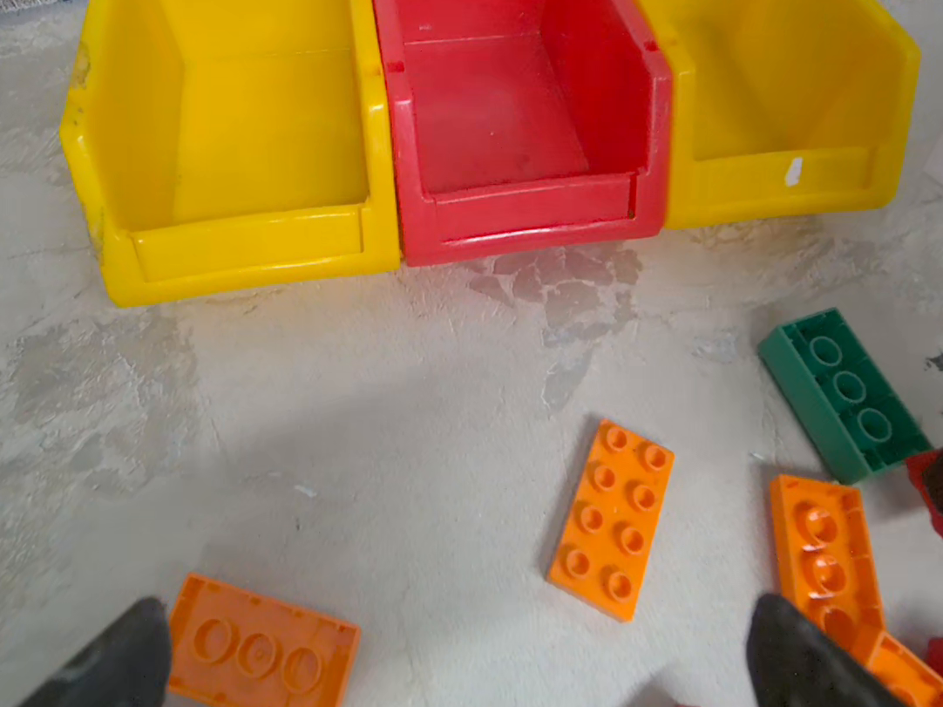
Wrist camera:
- For a vector drawn from the orange brick at column 608, row 533 to the green brick at column 858, row 424 in image coordinates, does its horizontal component point left or right?
- Right
- Suppose someone pokes the green brick at column 858, row 424 so it slides right in the picture; does it go toward the centre or away from the centre of the frame?
- Away from the centre
- Turn the image a quarter turn counterclockwise. Which of the orange brick at column 608, row 533 or the green brick at column 858, row 424 would then be further right?
- The orange brick
